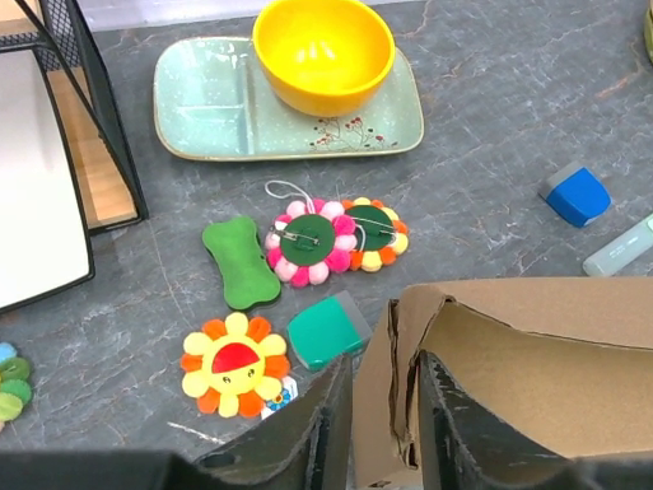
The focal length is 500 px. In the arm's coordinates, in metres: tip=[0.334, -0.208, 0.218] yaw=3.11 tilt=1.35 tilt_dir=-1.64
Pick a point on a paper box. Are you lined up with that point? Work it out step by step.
Paper box: pixel (625, 368)
Where the gripper would land if lowered straight down: (343, 468)
Gap right in the image ≈ 0.097 m
Gap up in the image ≈ 0.012 m
Image right, in the arm's axes = (cos(yaw), sin(yaw)) = (cos(3.11), sin(3.11)) = (-1.000, 0.032)
Image up, in the arm's axes = (-sin(yaw), cos(yaw)) = (-0.032, -1.000)
Move = gap right * image right + gap up * image up = 0.097 * (-1.000, 0.032) + 0.012 * (-0.032, -1.000) = (-0.097, -0.009) m
New position = tip + move = (0.334, -0.208) + (-0.097, -0.009) = (0.237, -0.217) m
Length of the move = sqrt((-0.097)^2 + (-0.009)^2) = 0.097 m
Lined up (within 0.02 m)? 0.097 >= 0.02, so no
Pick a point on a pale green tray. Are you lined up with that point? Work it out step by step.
Pale green tray: pixel (218, 110)
Where the gripper would land if lowered straight down: (343, 468)
Gap right in the image ≈ -0.116 m
Gap up in the image ≈ 0.283 m
Image right, in the arm's axes = (cos(yaw), sin(yaw)) = (cos(3.11), sin(3.11)) = (-1.000, 0.032)
Image up, in the arm's axes = (-sin(yaw), cos(yaw)) = (-0.032, -1.000)
Move = gap right * image right + gap up * image up = -0.116 * (-1.000, 0.032) + 0.283 * (-0.032, -1.000) = (0.107, -0.287) m
New position = tip + move = (0.334, -0.208) + (0.107, -0.287) = (0.441, -0.495) m
Length of the move = sqrt(0.107^2 + (-0.287)^2) = 0.306 m
Lined up (within 0.02 m)? 0.306 >= 0.02, so no
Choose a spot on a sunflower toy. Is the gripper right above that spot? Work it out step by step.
Sunflower toy: pixel (3, 372)
Where the gripper would land if lowered straight down: (343, 468)
Gap right in the image ≈ -0.217 m
Gap up in the image ≈ 0.052 m
Image right, in the arm's axes = (cos(yaw), sin(yaw)) = (cos(3.11), sin(3.11)) = (-1.000, 0.032)
Image up, in the arm's axes = (-sin(yaw), cos(yaw)) = (-0.032, -1.000)
Move = gap right * image right + gap up * image up = -0.217 * (-1.000, 0.032) + 0.052 * (-0.032, -1.000) = (0.215, -0.059) m
New position = tip + move = (0.334, -0.208) + (0.215, -0.059) = (0.549, -0.267) m
Length of the move = sqrt(0.215^2 + (-0.059)^2) = 0.223 m
Lined up (within 0.02 m)? 0.223 >= 0.02, so no
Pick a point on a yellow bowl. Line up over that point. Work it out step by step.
Yellow bowl: pixel (325, 47)
Where the gripper would land if lowered straight down: (343, 468)
Gap right in the image ≈ -0.031 m
Gap up in the image ≈ 0.335 m
Image right, in the arm's axes = (cos(yaw), sin(yaw)) = (cos(3.11), sin(3.11)) = (-1.000, 0.032)
Image up, in the arm's axes = (-sin(yaw), cos(yaw)) = (-0.032, -1.000)
Move = gap right * image right + gap up * image up = -0.031 * (-1.000, 0.032) + 0.335 * (-0.032, -1.000) = (0.020, -0.336) m
New position = tip + move = (0.334, -0.208) + (0.020, -0.336) = (0.354, -0.544) m
Length of the move = sqrt(0.020^2 + (-0.336)^2) = 0.337 m
Lined up already (within 0.02 m)? 0.337 >= 0.02, so no
